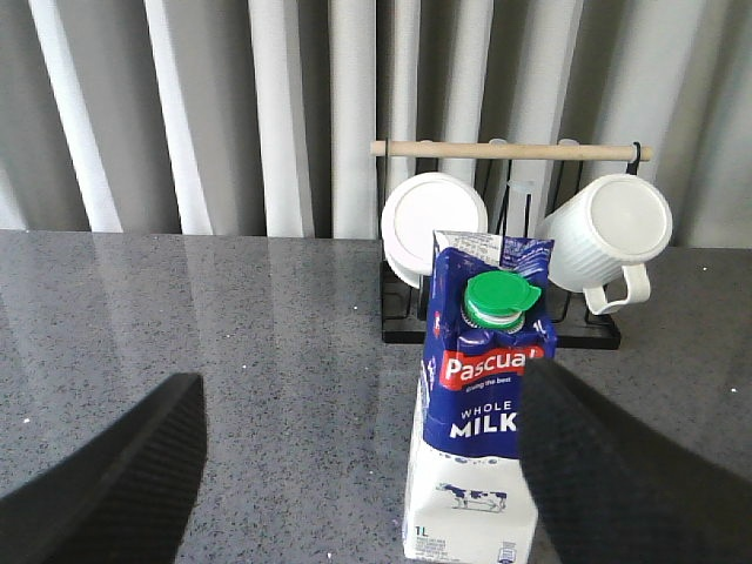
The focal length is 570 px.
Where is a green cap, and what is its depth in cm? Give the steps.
Position in the image: (497, 294)
Opposite edges: (466, 294), (533, 304)
Size in the image = √((533 − 466)² + (304 − 294)²) = 68 px
True size ≈ 3.2 cm
Distance from the camera = focal length × true size / size in the image = 570 × 3.2 / 68 = 26.8 cm
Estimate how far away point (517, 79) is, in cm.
61.1
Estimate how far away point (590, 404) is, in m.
0.091
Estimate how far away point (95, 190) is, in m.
0.694
